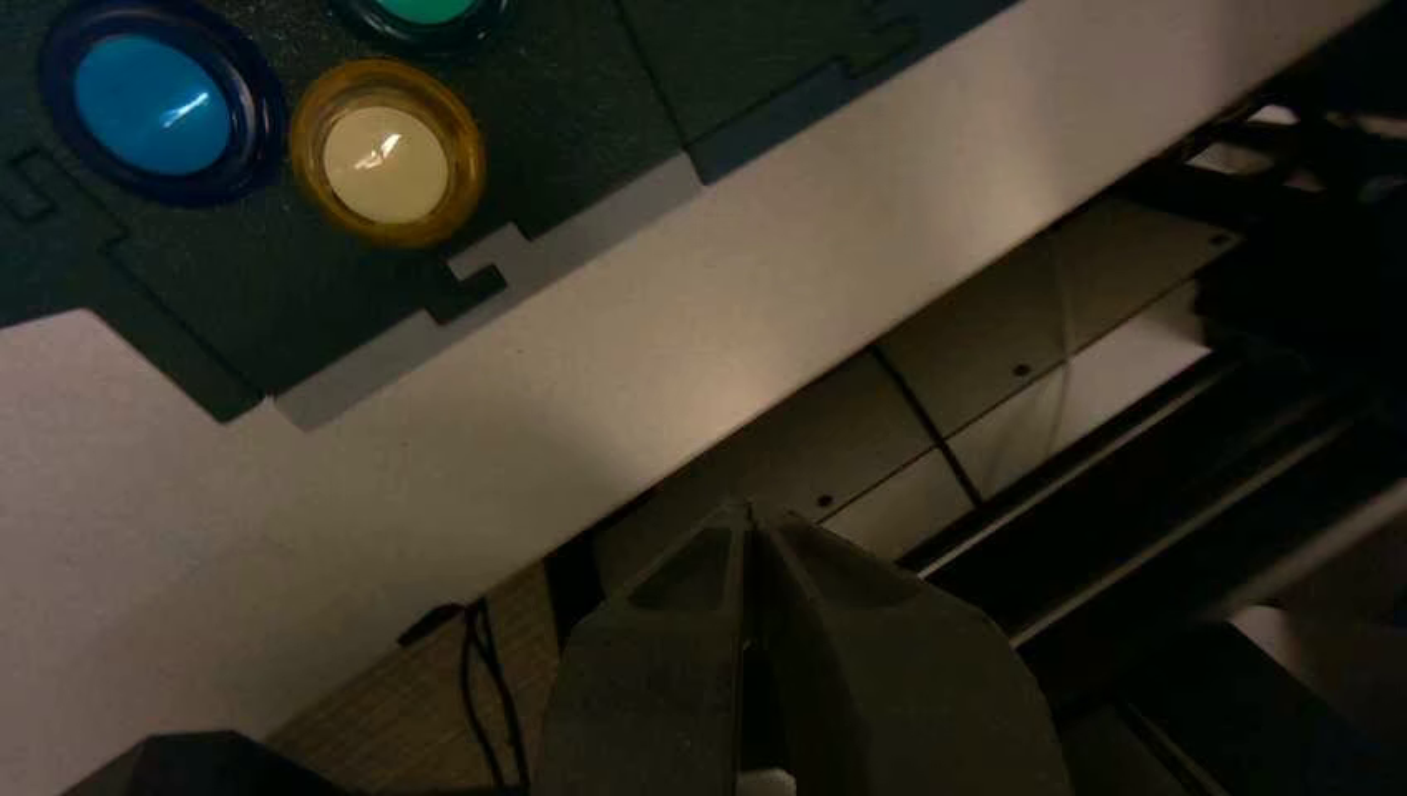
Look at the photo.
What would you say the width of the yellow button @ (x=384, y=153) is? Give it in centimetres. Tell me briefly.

The yellow button @ (x=384, y=153) is approximately 2.0 centimetres in width.

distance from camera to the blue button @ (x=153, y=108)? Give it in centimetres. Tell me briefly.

The distance from the camera to the blue button @ (x=153, y=108) is 11.2 centimetres.

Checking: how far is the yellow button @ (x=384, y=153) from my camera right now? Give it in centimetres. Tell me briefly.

In camera coordinates, the yellow button @ (x=384, y=153) has a depth of 12.4 centimetres.

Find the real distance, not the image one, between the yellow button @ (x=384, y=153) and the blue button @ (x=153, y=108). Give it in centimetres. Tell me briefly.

Measured point to point, the yellow button @ (x=384, y=153) and the blue button @ (x=153, y=108) are 3.4 centimetres apart.

